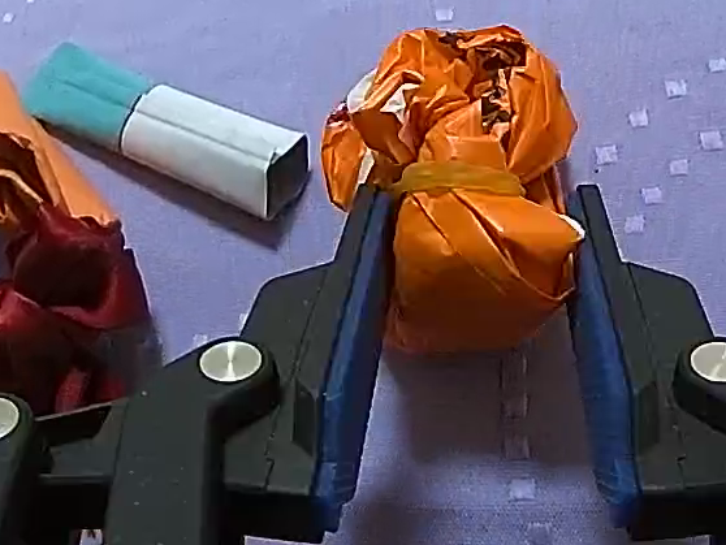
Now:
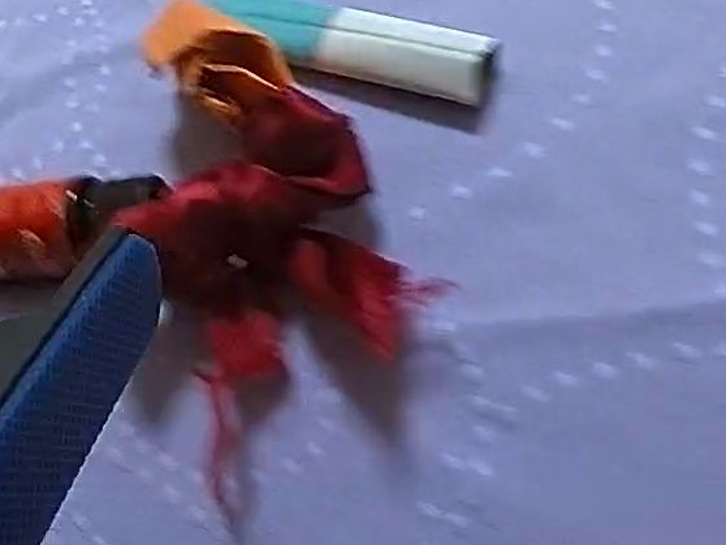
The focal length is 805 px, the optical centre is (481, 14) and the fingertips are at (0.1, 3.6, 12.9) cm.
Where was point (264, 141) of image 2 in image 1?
[22, 264]
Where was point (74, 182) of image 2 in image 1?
out of view
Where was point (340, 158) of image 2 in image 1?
[110, 283]
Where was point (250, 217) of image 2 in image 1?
[8, 351]
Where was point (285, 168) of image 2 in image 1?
[44, 296]
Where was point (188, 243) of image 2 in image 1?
out of view
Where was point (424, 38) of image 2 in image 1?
[224, 135]
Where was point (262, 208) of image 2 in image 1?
[17, 342]
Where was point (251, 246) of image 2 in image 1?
[13, 380]
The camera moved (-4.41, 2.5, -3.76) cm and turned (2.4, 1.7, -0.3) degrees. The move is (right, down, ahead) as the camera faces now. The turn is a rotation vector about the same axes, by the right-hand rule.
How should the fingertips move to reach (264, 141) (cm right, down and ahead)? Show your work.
Same point in image 1: (22, 264)
Lens distortion: too large to triangulate
Estimated depth: about 15.7 cm
Right of the camera: about -4.4 cm
Down from the camera: about 2.5 cm
Offset = (right, down, depth) - fingertips = (-4.4, 2.5, 15.7) - (0.1, 3.6, 12.9) = (-4.5, -1.1, 2.8) cm
If I closed now, would that point be between the fingertips? no
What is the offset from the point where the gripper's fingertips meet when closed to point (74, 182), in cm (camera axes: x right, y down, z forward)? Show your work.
Same point in image 1: out of view, so can't triangulate
Estimated depth: about 16.7 cm
Right of the camera: about -9.4 cm
Down from the camera: about 3.9 cm
Offset = (right, down, depth) - fingertips = (-9.4, 3.9, 16.7) - (0.1, 3.6, 12.9) = (-9.5, 0.3, 3.8) cm
If I closed now, would that point be between the fingertips? no
